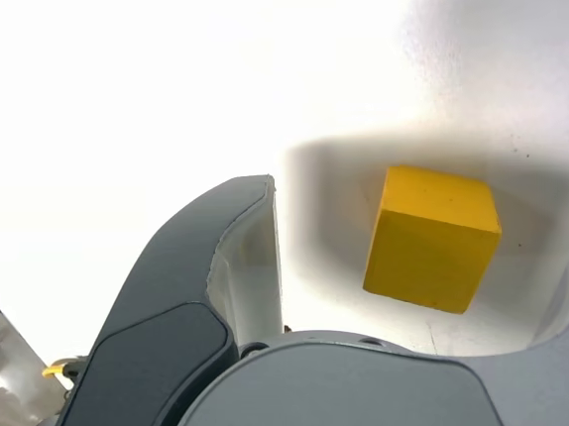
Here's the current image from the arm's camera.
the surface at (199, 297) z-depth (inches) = 3
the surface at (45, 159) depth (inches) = 9
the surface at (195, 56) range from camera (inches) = 7
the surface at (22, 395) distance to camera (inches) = 103
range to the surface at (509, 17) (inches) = 5
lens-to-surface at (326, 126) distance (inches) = 7
